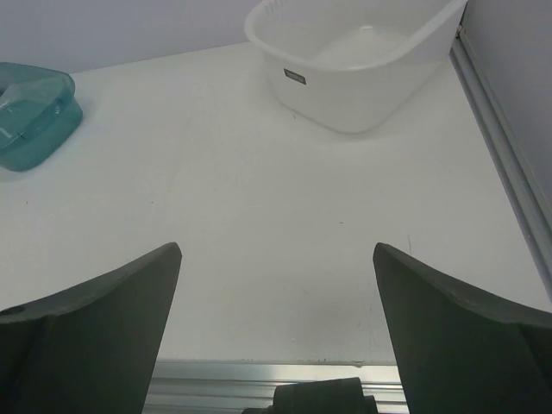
> Quick one: depth of the surface at (191, 90)? (Unit: meters)
0.754
> From where this photo was taken, how far away is the surface at (497, 303)? (Unit: meters)
0.080
> How far does the surface at (462, 266) lie from the point of view of this shot? (Unit: meters)
0.423
> Could you work out the distance between the surface at (462, 266) and the surface at (497, 303)? (Unit: meters)
0.391
> I'm trying to figure out if the surface at (253, 167) or the surface at (487, 235) is closer to the camera. Which?
surface at (487, 235)
> Find the distance between the surface at (122, 281) and the camera. (Unit: meters)
0.095
> What is the depth value of the surface at (277, 20)? (Unit: meters)
0.600
> what's the real distance the surface at (277, 20) to the surface at (122, 281)
(Unit: meters)
0.620
